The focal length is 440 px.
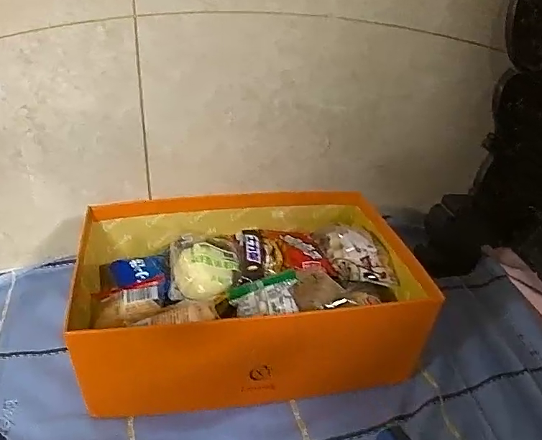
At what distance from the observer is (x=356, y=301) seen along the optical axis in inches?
16.80

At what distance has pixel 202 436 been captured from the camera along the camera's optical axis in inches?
13.46

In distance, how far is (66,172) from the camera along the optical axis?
503 millimetres

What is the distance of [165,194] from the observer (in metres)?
0.551

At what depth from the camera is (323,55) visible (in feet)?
1.693

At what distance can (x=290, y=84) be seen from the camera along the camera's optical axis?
52.4 centimetres

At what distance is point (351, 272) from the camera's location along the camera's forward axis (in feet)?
1.529

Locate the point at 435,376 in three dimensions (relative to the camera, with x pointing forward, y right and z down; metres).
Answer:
(0.425, 0.180, 0.155)

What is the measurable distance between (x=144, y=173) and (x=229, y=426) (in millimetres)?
321

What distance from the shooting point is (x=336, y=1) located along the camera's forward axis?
488 millimetres

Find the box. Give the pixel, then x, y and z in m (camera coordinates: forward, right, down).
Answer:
[246, 353], at (0.346, -0.019, 0.108)

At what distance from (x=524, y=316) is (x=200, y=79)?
1.692 ft

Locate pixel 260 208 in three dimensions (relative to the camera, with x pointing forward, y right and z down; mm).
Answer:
(527, -12, -13)

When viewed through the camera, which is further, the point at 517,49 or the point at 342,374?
the point at 517,49

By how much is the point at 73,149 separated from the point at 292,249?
28.5 cm

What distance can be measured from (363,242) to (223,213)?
6.47 inches

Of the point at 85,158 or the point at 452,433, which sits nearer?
the point at 452,433
